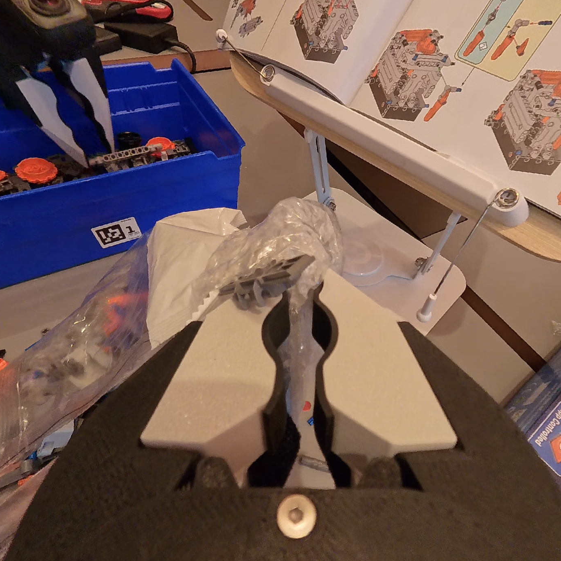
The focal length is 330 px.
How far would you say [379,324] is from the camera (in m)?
0.092

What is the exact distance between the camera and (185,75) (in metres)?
0.415

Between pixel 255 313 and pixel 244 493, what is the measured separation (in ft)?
0.172

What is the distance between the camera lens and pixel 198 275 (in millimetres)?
144

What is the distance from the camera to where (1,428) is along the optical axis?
0.853ft

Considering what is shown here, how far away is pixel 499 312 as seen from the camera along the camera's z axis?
1.127 feet

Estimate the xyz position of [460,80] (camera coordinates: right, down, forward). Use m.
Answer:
(0.112, -0.123, 0.200)

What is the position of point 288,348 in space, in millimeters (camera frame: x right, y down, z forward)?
(4, 27, 127)

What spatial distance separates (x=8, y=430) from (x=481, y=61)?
1.365 feet

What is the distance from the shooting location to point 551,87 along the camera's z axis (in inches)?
7.08

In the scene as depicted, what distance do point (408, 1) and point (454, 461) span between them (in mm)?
275

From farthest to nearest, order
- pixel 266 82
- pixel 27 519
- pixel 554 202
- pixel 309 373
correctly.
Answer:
pixel 266 82 → pixel 554 202 → pixel 309 373 → pixel 27 519

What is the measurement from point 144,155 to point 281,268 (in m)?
0.417

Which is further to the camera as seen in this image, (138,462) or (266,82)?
(266,82)

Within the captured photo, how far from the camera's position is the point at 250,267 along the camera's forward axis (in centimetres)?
11.7

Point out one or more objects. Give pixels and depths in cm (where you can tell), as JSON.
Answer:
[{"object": "clear bag", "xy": [282, 237]}, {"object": "open manual", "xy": [481, 39], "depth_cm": 19.6}]

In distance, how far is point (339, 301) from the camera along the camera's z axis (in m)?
0.102

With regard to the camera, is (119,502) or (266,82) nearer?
(119,502)
